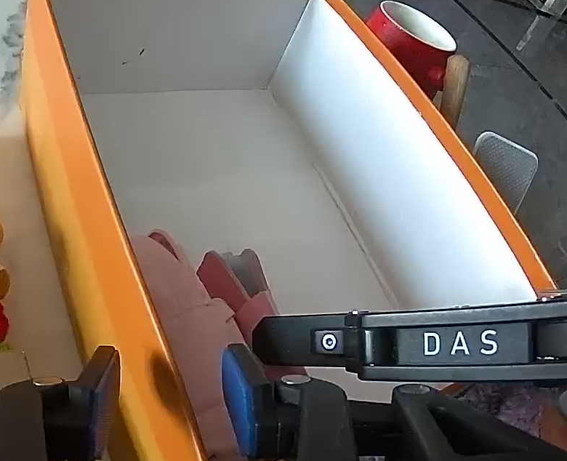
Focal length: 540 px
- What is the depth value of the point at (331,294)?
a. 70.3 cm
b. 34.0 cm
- b. 34.0 cm
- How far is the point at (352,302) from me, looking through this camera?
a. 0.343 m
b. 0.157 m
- a. 0.343 m
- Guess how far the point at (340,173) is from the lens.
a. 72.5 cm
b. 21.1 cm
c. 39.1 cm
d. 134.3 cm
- c. 39.1 cm
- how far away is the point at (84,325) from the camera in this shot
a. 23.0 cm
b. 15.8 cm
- a. 23.0 cm
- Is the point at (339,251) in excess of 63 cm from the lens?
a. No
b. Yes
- a. No
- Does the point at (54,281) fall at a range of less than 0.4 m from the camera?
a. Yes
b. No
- a. Yes
